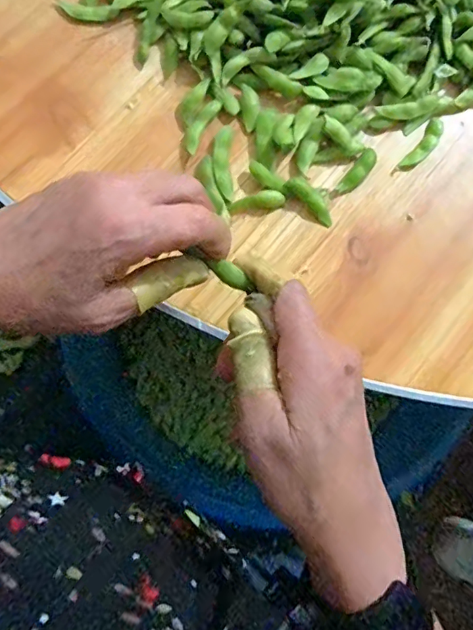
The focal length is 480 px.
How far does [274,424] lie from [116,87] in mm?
264

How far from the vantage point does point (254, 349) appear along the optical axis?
0.783 feet

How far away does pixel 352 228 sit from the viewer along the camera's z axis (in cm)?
32.9

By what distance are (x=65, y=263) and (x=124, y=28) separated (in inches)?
8.96

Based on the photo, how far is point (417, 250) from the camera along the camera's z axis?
0.329 m

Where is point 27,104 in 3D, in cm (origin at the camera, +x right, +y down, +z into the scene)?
(-15.1, -15.3, 33.2)

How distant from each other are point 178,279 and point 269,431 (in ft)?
0.281

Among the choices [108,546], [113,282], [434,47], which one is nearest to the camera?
[113,282]

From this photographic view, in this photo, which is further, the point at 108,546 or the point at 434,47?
the point at 434,47

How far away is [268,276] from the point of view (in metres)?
0.244

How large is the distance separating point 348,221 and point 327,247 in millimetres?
24

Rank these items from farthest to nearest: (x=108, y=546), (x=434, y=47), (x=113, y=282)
1. (x=434, y=47)
2. (x=108, y=546)
3. (x=113, y=282)

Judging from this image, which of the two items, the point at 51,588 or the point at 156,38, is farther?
the point at 156,38

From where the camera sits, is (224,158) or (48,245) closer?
(48,245)

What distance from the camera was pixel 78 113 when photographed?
0.333 m

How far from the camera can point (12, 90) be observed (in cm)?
33.1

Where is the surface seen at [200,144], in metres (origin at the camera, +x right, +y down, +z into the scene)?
(-0.025, -0.121, 0.326)

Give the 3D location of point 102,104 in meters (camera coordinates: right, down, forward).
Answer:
(-0.098, -0.155, 0.334)

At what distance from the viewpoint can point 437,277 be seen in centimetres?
32.7

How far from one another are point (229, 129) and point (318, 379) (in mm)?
198

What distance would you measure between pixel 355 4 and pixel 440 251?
182 millimetres

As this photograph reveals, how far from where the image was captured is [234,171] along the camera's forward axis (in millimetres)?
328

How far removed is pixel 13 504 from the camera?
0.836 ft
